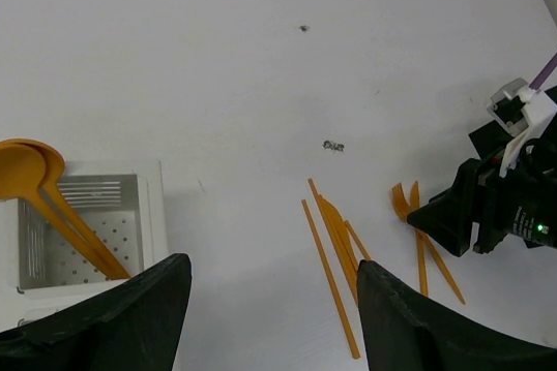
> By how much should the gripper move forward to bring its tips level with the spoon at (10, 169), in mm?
92 millimetres along the approach axis.
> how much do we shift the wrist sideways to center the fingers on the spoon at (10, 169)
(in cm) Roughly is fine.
Estimate: 16 centimetres to the left.
